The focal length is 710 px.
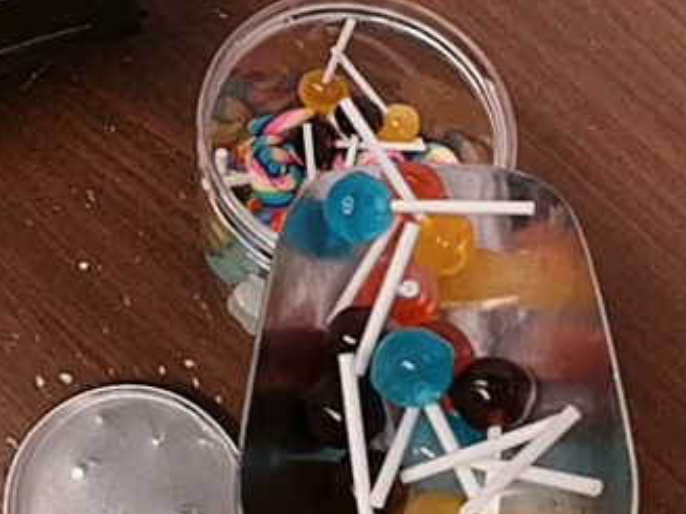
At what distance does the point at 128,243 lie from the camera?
25.9 cm

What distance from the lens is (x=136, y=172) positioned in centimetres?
26.9

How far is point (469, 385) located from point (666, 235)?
0.219 m

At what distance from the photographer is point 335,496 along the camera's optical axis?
11.1 cm

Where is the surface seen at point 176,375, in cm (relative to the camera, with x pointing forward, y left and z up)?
(24.5, 5.9, -4.1)

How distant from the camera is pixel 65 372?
23.9 centimetres

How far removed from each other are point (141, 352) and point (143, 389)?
1.8 centimetres

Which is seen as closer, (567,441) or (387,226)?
(567,441)

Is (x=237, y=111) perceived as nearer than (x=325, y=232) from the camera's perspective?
No

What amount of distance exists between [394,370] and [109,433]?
5.99 inches

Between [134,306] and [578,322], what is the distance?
6.87 inches

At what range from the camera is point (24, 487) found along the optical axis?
8.65 inches

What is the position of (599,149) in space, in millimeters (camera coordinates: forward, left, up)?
(306, -115, 51)

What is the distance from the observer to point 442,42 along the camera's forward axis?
19.9 cm

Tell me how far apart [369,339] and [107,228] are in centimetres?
16.8

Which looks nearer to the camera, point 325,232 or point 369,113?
point 325,232

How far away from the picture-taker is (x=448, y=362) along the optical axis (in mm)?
117

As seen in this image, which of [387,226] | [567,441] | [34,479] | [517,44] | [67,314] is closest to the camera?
[567,441]

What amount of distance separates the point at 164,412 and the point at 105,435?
0.023 m

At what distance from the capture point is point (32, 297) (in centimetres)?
24.6

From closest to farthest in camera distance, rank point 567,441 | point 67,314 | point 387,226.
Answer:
point 567,441, point 387,226, point 67,314

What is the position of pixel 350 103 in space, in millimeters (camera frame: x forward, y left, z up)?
(219, -2, 48)

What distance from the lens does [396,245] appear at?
0.441ft
